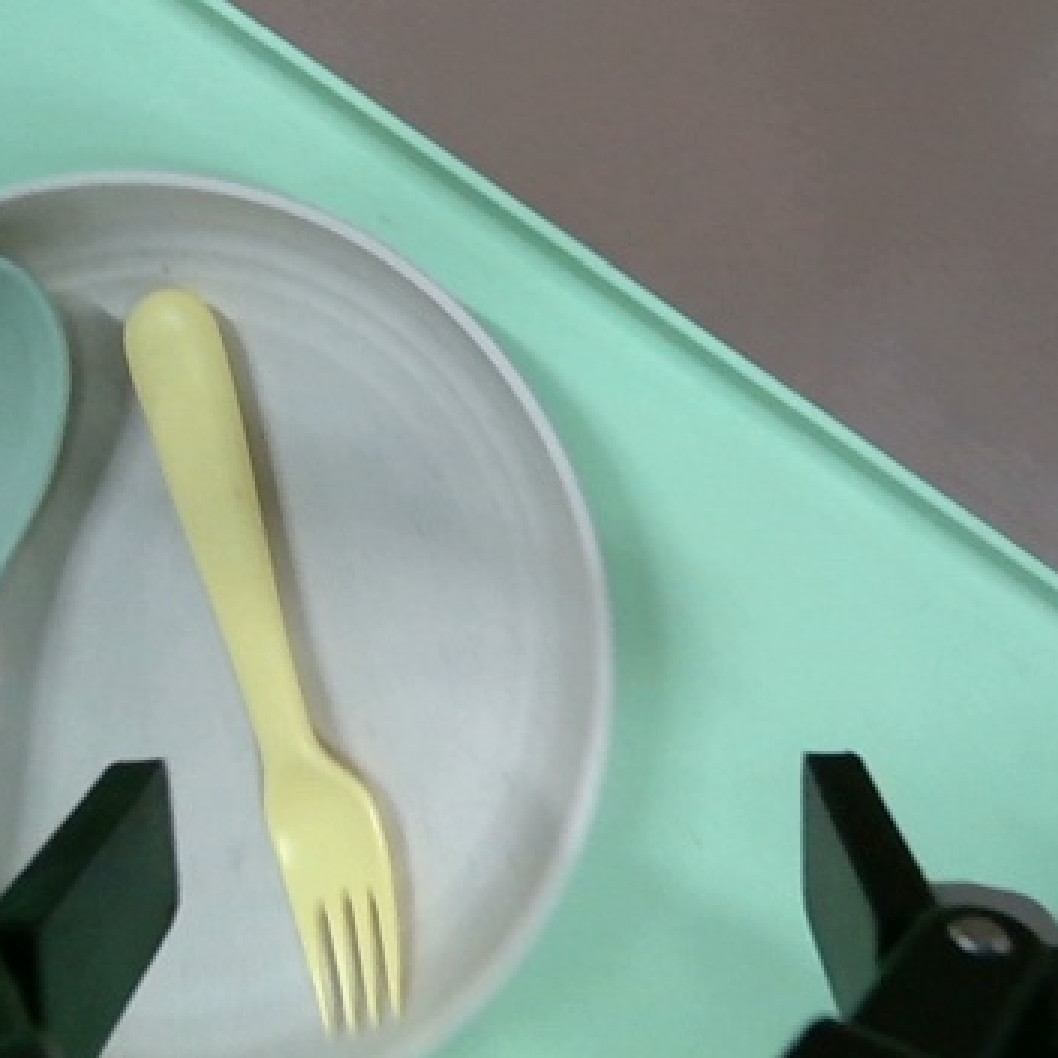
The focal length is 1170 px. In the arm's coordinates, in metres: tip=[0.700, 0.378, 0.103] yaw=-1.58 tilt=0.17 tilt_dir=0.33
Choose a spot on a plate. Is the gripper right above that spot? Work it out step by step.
Plate: pixel (443, 572)
Where the gripper would land: (538, 655)
Gap right in the picture: about -0.021 m
Gap up in the picture: about 0.019 m
Picture right, in the arm's axes = (cos(yaw), sin(yaw)) = (cos(-1.58), sin(-1.58)) = (-0.009, -1.000)
Picture up, in the arm's axes = (-sin(yaw), cos(yaw)) = (1.000, -0.009)
Move = gap right * picture right + gap up * picture up = -0.021 * (-0.009, -1.000) + 0.019 * (1.000, -0.009) = (0.019, 0.021) m
Target = tip + move = (0.700, 0.378) + (0.019, 0.021) = (0.719, 0.399) m
Distance to move = sqrt(0.019^2 + 0.021^2) = 0.028 m
Lined up (within 0.02 m)? 0.028 >= 0.02, so no
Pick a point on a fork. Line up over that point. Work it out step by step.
Fork: pixel (323, 813)
Where the gripper would land: (538, 655)
Gap right in the picture: about -0.048 m
Gap up in the picture: about -0.033 m
Picture right, in the arm's axes = (cos(yaw), sin(yaw)) = (cos(-1.58), sin(-1.58)) = (-0.009, -1.000)
Picture up, in the arm's axes = (-sin(yaw), cos(yaw)) = (1.000, -0.009)
Move = gap right * picture right + gap up * picture up = -0.048 * (-0.009, -1.000) + (-0.033) * (1.000, -0.009) = (-0.033, 0.048) m
Target = tip + move = (0.700, 0.378) + (-0.033, 0.048) = (0.667, 0.426) m
Distance to move = sqrt((-0.033)^2 + 0.048^2) = 0.058 m
Already lined up (within 0.02 m)? 0.058 >= 0.02, so no
